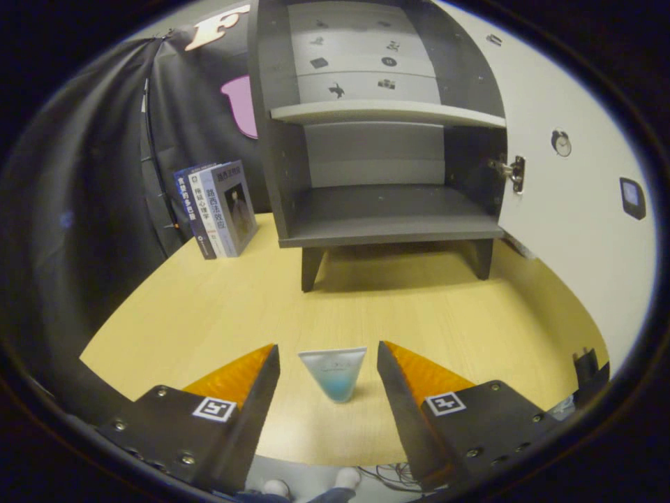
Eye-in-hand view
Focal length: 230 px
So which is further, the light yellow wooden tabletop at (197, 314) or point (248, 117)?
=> point (248, 117)
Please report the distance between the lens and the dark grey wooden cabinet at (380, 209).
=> 0.364 m
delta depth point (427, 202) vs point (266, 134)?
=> 0.162 m
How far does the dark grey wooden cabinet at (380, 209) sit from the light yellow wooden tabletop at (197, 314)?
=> 0.379 m
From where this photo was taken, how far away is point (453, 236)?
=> 0.285 m
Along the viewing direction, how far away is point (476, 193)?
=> 0.366 m
